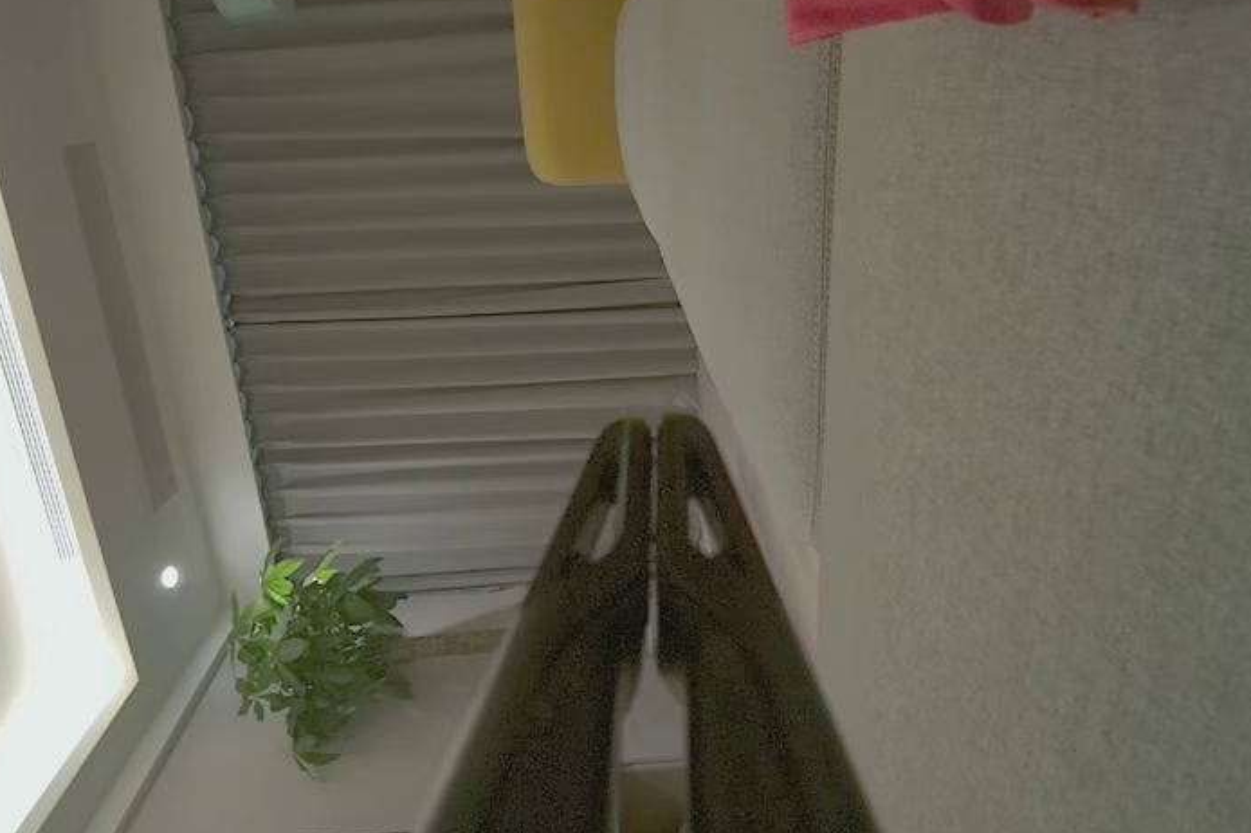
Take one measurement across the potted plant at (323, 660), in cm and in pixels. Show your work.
Actual span ≈ 56.0 cm
Edges: (237, 671), (389, 652)
Span in pixels = √((389 − 237)² + (671 − 652)²) = 153 px
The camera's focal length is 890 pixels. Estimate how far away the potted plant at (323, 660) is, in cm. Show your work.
Depth = focal length × actual span / span in pixels = 890 × 56.0 / 153 = 325.8 cm
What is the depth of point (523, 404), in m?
3.989
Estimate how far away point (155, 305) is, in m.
3.691
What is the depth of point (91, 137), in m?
3.302
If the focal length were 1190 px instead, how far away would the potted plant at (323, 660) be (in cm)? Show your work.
Depth = focal length × actual span / span in pixels = 1190 × 56.0 / 153 = 435.6 cm
